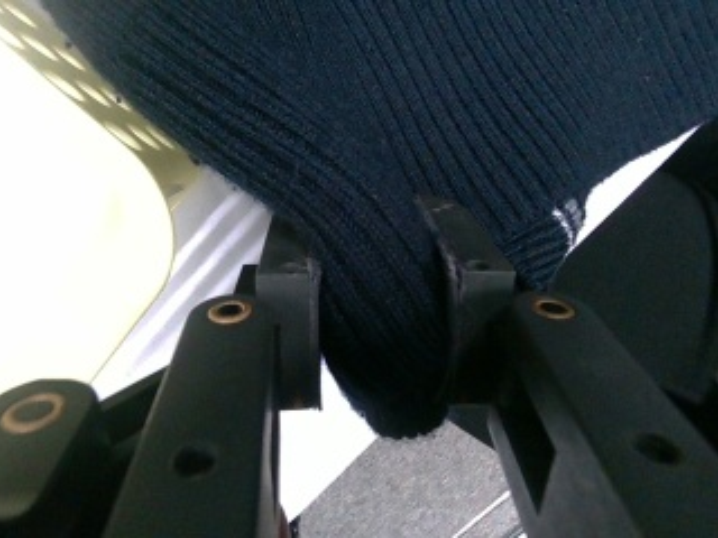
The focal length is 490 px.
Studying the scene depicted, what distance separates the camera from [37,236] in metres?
0.153

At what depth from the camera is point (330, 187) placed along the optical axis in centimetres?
9.7

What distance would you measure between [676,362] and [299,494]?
24.4 cm

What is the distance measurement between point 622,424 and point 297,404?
0.174ft

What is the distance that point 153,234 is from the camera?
0.271ft

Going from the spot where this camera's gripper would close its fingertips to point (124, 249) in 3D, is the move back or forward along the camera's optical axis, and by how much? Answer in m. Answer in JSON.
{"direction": "back", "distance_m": 0.023}

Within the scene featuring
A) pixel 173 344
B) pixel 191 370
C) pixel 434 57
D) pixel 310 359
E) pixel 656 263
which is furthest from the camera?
pixel 656 263

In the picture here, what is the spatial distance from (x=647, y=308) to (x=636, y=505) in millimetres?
295

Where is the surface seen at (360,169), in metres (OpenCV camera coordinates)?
(0.000, -0.020, 0.099)

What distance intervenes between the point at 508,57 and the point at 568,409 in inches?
4.13

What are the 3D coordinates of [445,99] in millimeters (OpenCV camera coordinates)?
(22, -43, 125)

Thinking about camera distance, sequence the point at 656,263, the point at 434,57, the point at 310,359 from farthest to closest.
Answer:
the point at 656,263
the point at 434,57
the point at 310,359

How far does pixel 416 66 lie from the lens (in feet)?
0.411

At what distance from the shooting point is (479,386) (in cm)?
9.0

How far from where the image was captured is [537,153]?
0.127m

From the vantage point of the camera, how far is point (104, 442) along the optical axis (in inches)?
2.47

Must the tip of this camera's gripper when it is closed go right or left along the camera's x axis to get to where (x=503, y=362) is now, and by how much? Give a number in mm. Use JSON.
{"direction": "right", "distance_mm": 23}

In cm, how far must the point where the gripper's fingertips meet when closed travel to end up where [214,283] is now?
8.4

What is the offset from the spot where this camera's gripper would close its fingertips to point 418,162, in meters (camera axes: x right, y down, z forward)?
(0.014, -0.022, 0.013)

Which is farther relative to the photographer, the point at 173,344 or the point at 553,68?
the point at 173,344

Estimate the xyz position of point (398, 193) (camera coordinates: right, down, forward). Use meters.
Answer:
(0.008, -0.016, 0.102)

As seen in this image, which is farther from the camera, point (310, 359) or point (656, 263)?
point (656, 263)

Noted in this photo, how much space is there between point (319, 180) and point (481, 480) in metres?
1.055

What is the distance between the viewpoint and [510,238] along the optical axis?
0.123 metres

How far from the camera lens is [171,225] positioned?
83 mm

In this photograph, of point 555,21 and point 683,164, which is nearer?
point 555,21
